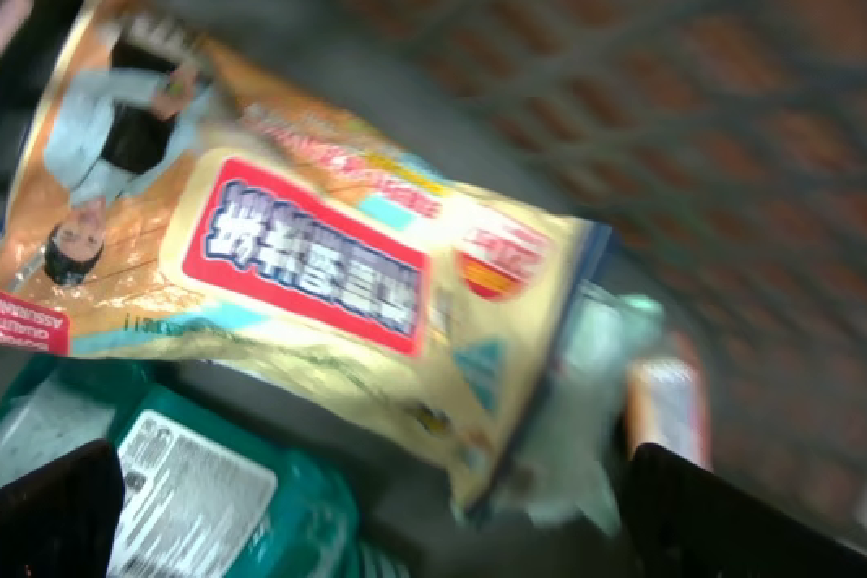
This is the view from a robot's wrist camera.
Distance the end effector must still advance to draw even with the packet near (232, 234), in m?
0.094 m from the fingertips.
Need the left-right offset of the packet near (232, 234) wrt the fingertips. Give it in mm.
45 mm to the left, roughly.
